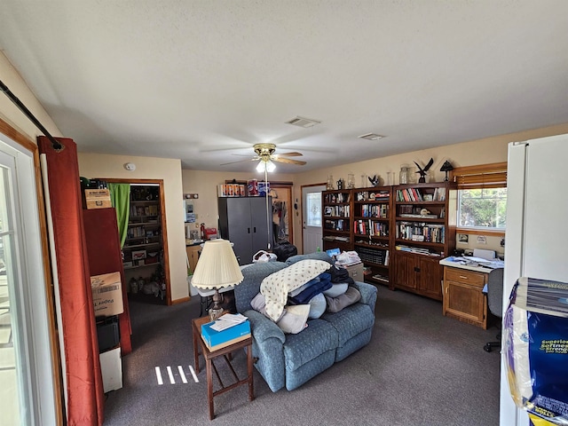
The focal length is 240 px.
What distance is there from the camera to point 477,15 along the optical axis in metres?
1.01

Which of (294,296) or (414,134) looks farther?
(414,134)

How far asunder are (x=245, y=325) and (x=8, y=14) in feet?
6.97

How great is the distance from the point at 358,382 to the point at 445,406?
0.64 m

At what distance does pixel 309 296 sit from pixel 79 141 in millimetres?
3051

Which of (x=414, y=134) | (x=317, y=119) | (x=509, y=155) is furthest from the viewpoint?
(x=414, y=134)

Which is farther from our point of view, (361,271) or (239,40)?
(361,271)

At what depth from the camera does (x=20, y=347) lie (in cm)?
136

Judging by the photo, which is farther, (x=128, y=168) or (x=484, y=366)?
(x=128, y=168)

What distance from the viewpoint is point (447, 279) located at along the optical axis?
3.28 m

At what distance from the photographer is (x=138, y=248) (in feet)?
15.6

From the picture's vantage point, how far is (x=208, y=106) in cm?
187

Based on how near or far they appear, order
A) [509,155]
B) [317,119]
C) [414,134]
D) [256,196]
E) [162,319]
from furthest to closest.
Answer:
[256,196] > [162,319] > [414,134] > [317,119] > [509,155]

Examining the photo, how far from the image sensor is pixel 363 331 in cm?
258

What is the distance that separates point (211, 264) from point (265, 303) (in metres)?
0.76

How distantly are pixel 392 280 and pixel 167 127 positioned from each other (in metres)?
4.04

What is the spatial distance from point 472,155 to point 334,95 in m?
2.77

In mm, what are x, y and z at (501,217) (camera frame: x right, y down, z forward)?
(2873, 64, 3217)

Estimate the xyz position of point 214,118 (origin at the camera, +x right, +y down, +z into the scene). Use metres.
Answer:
(-0.61, -0.82, 2.12)

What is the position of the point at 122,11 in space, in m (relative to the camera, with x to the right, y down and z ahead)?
(-0.62, -0.78, 0.94)

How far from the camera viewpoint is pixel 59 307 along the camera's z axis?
1681mm

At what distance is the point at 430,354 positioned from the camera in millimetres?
2508

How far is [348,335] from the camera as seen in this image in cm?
239
